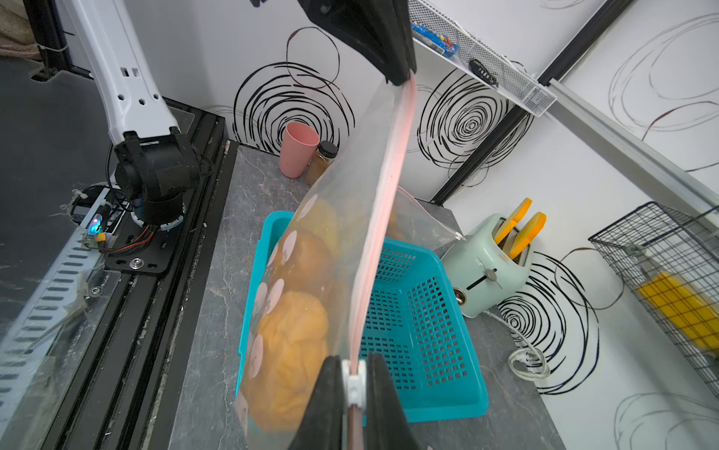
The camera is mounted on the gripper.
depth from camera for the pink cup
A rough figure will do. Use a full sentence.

The range from the camera to the pink cup is 22 inches.

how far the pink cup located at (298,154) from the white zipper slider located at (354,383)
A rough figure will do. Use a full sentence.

As the crow flies, the pink cup to the white zipper slider is 21 inches.

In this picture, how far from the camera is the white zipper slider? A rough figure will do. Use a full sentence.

From the viewpoint of this photo, the white zipper slider is 3 inches away.

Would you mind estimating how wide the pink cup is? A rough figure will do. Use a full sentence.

Measured across, the pink cup comes to 3 inches.

